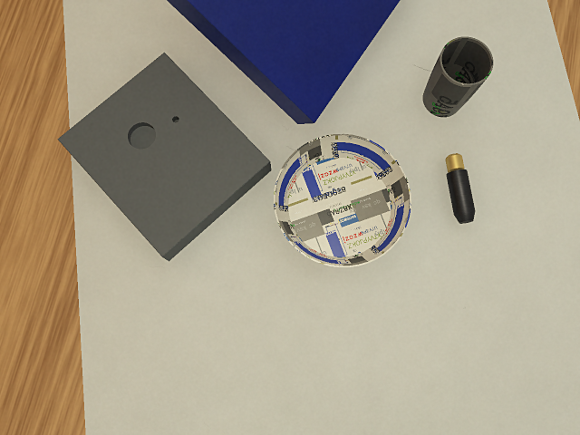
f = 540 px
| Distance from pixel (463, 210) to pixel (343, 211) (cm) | 8.8 |
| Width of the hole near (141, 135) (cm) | 2.1 |
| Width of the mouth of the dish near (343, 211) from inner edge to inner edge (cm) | 9.7 |
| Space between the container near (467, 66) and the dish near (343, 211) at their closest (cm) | 5.6 |
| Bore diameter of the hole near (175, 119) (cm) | 0.5 |
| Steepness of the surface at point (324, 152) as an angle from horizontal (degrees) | 63 |
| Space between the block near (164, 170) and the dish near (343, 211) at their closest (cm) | 1.1 |
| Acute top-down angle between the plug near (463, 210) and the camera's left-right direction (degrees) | 83 |
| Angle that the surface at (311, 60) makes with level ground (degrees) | 34 |
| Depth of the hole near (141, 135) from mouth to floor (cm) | 0.7 |
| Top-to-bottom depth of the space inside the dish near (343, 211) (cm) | 2.3 |
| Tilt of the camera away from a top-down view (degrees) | 12 |
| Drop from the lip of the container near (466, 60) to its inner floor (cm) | 5.7 |
